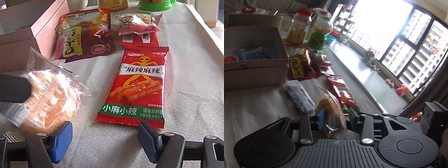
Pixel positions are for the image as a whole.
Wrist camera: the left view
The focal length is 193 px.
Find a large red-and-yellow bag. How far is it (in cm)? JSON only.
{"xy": [84, 34], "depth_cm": 30.9}
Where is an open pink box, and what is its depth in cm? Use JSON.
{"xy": [11, 45], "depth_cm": 27.3}
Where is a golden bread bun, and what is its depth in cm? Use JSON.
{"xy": [53, 101], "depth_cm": 15.6}
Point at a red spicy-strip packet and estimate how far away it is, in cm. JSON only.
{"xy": [138, 86], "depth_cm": 20.3}
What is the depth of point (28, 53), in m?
0.280
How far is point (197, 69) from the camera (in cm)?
22.5
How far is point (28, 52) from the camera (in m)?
0.280
